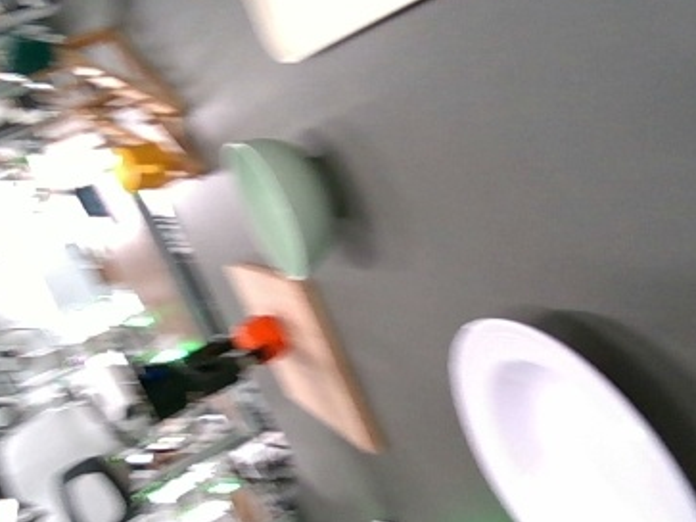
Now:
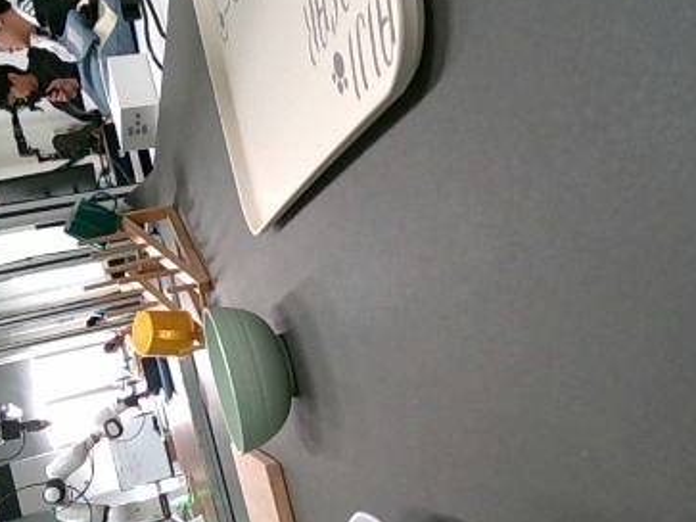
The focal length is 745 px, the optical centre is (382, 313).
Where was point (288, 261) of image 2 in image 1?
[332, 87]
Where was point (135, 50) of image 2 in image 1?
out of view
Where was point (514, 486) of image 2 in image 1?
[669, 281]
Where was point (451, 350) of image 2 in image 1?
[594, 169]
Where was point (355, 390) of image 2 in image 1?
[440, 208]
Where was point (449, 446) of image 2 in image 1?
[580, 252]
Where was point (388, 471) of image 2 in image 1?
[484, 277]
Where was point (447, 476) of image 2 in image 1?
[574, 278]
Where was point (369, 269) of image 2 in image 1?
[471, 95]
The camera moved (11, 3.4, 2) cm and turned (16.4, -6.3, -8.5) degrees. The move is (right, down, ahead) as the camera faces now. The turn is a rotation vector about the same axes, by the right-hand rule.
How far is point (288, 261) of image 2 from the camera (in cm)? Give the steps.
In image 1: (332, 87)
Lens distortion: small
With the camera's turn undone = (332, 87) rotated by (-16.4, 6.3, 8.5) degrees = (432, 308)
Parallax in x = 432 − 288 = 144 px
Pixels from centre = 432 − 382 = 50 px
Depth = (focal length × move right − pixels from centre × move ahead) ÷ parallax = (745 × 11 − 50 × 2) ÷ 144 = (8195 − 100) ÷ 144 = 8095 ÷ 144 = 56.2 cm
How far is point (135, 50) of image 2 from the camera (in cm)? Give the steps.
In image 1: out of view, so can't triangulate
Depth ≈ 123.8 cm
